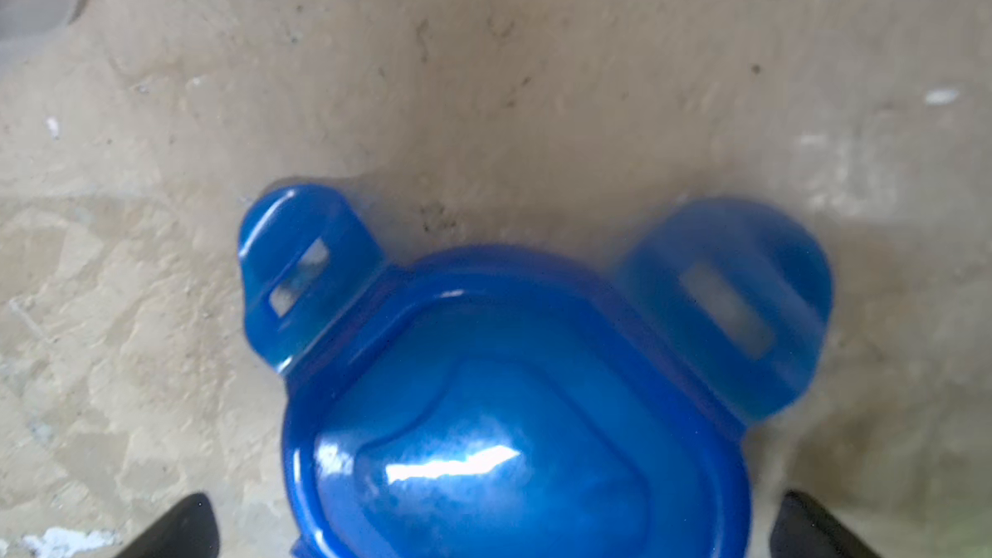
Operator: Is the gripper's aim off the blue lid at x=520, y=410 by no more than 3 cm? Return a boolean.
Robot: True
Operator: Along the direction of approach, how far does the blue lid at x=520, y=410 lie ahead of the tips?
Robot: 0.011 m
